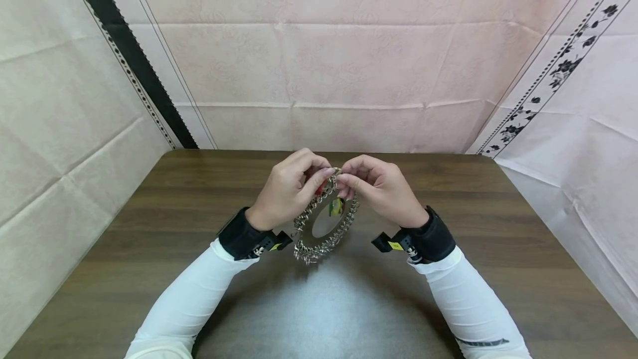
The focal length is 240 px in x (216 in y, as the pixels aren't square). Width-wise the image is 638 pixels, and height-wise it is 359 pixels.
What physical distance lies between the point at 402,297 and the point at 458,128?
1.800 feet

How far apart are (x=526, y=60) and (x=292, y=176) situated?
1.941 ft

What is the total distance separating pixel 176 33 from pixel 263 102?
0.220m

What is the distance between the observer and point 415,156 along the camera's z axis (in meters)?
0.743

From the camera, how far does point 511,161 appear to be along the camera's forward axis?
698 mm

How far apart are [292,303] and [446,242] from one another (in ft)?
0.951

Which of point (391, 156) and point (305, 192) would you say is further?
point (391, 156)

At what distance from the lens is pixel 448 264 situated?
1.011 feet

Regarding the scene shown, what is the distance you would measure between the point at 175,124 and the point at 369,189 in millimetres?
614

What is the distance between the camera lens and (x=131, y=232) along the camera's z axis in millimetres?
528

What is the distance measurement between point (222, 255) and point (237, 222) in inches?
2.15

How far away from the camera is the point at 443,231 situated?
1.000 ft

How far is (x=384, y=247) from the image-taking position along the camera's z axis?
0.353m

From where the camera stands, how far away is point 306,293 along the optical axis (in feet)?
1.427

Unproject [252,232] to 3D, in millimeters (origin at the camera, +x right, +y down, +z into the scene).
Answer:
(-88, 75, 304)

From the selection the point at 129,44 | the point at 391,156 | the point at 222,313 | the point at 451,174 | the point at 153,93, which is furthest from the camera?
the point at 391,156

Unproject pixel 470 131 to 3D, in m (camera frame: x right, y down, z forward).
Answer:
(0.453, -0.160, 0.714)

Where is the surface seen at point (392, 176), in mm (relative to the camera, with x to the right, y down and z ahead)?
(90, -4, 299)

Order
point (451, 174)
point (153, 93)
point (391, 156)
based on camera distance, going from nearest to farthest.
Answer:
point (153, 93), point (451, 174), point (391, 156)

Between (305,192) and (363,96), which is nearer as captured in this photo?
(305,192)

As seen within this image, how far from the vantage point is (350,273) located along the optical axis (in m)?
0.458

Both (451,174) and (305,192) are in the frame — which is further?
(451,174)

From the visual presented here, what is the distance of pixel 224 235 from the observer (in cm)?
31.0
